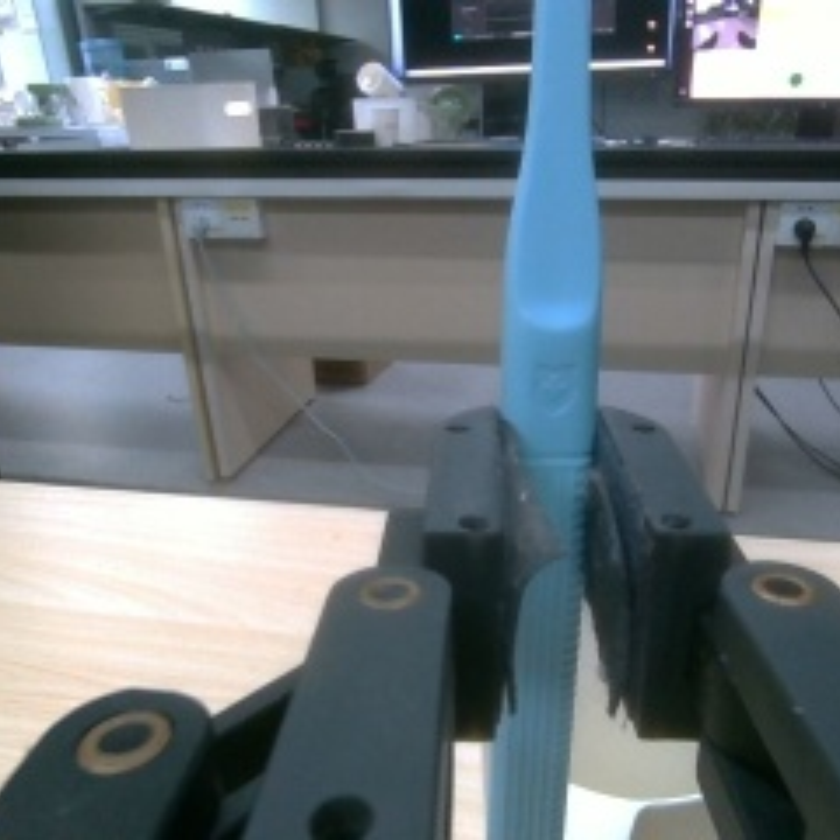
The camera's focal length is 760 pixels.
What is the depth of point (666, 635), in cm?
7.6
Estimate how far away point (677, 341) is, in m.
1.402
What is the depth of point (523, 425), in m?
0.096
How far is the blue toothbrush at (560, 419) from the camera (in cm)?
9.6
